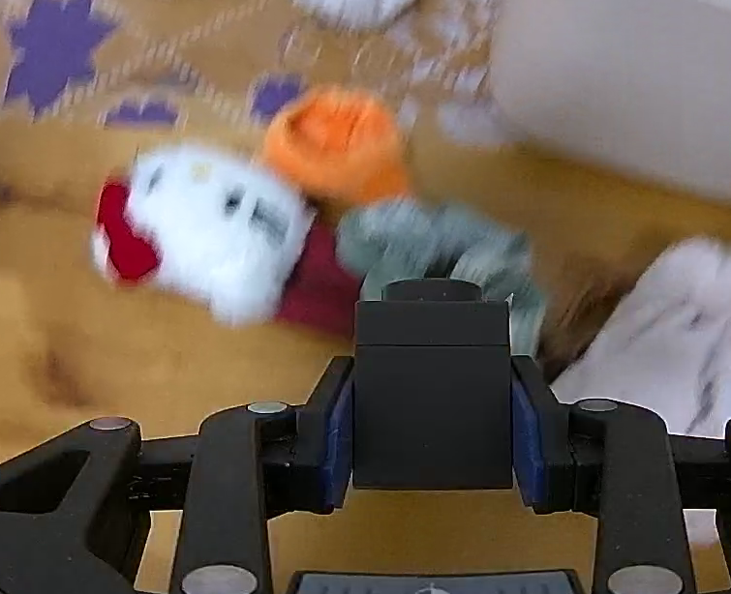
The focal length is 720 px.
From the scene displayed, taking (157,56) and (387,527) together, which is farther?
(157,56)

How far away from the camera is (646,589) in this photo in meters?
0.062

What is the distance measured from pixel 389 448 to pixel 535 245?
179mm

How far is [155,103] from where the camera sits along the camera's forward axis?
30.4 cm

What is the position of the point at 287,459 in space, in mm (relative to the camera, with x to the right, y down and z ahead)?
(-11, 23, 101)

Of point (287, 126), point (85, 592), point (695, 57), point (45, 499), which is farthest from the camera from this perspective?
point (287, 126)

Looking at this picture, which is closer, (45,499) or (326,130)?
(45,499)

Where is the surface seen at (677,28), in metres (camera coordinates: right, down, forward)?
(0.096, -0.082, 0.198)

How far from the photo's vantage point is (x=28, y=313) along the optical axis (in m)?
0.261

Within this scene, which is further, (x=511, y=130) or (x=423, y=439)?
(x=511, y=130)

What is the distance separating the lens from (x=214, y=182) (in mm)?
232

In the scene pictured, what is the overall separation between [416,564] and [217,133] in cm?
18.9

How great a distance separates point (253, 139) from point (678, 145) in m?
0.172

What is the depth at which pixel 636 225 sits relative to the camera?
291 millimetres

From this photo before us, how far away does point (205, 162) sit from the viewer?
237mm

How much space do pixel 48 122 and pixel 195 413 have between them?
5.96 inches

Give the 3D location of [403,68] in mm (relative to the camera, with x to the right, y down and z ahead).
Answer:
(17, -104, 318)

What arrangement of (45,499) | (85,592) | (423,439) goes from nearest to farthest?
(85,592) → (45,499) → (423,439)

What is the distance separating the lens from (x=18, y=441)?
241 mm

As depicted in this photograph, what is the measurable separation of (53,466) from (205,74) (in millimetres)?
255

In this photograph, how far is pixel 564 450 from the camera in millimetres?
101

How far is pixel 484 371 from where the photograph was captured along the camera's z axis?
127 mm

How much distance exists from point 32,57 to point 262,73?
0.388 feet
